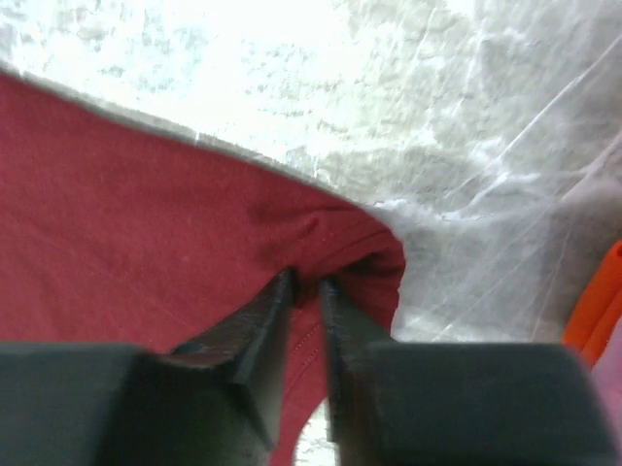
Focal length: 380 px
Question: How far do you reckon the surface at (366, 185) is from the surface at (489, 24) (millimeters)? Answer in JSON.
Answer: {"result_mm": 59}

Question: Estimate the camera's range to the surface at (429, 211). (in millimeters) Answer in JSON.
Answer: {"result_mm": 133}

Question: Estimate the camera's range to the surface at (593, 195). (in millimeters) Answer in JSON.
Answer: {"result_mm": 119}

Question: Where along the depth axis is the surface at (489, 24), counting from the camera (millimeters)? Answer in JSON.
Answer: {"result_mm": 106}

